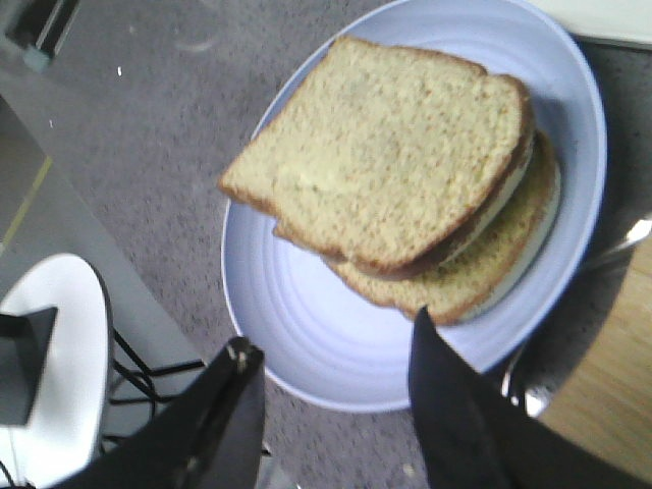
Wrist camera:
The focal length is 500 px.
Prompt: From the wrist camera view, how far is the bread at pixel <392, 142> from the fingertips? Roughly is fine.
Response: 123mm.

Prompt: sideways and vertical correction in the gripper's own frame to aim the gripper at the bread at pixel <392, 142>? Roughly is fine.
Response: Right by 26mm / up by 32mm.

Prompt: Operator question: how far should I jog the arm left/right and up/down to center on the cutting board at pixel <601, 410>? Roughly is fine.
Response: Right by 91mm / down by 45mm.

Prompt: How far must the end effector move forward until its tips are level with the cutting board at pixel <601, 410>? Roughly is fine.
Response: 41mm.

